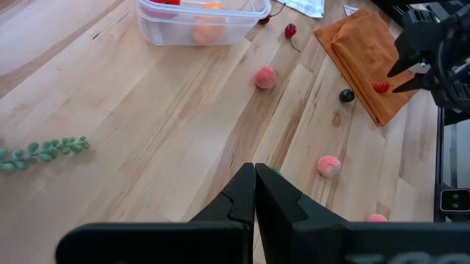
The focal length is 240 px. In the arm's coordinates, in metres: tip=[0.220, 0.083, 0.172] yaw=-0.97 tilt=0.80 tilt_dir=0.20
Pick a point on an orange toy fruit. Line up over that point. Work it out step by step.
Orange toy fruit: at (206, 33)
Where the gripper would land: (184, 207)
Gap right in the picture ~ 0.005 m
Gap up in the picture ~ 0.222 m
Picture right, in the arm's axes = (cos(yaw), sin(yaw)) = (cos(-0.97), sin(-0.97)) = (0.565, -0.825)
Picture up, in the arm's axes = (-sin(yaw), cos(yaw)) = (0.825, 0.565)
Move = gap right * picture right + gap up * picture up = 0.005 * (0.565, -0.825) + 0.222 * (0.825, 0.565) = (0.186, 0.121) m
Goal = tip + move = (0.220, 0.083) + (0.186, 0.121) = (0.406, 0.204) m
Distance to move = sqrt(0.186**2 + 0.121**2) = 0.222 m
Lined up to begin with (within 0.02 m)? 0.222 >= 0.02, so no
